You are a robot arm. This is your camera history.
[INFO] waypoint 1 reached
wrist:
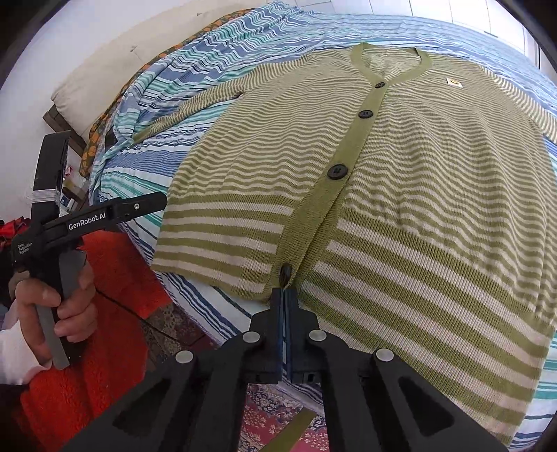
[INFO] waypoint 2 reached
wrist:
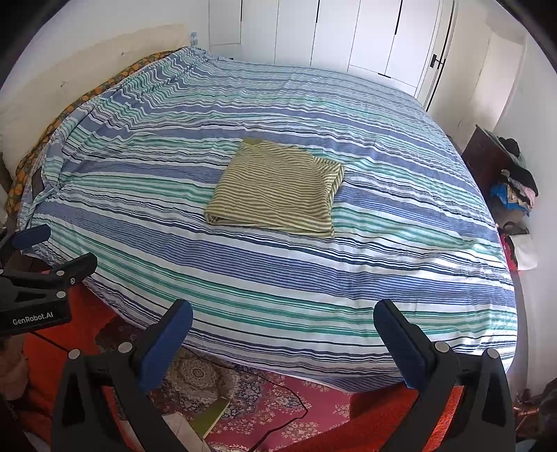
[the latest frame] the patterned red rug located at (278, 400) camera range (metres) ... 0.56
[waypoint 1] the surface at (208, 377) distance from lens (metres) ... 0.06
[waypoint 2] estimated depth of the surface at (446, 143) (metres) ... 0.70
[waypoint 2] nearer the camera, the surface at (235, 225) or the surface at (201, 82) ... surface at (235, 225)
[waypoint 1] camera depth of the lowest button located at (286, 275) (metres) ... 0.13
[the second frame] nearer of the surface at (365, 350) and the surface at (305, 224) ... surface at (365, 350)
